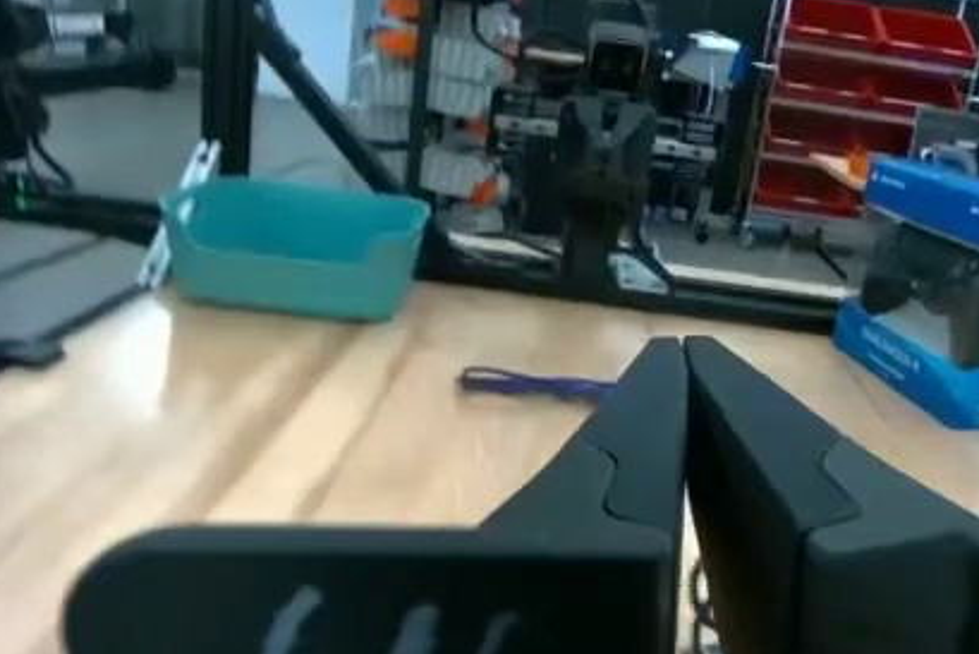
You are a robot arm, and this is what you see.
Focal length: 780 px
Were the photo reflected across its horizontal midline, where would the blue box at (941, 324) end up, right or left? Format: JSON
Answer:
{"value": "right"}
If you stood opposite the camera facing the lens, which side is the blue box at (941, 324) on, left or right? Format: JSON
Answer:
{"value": "left"}
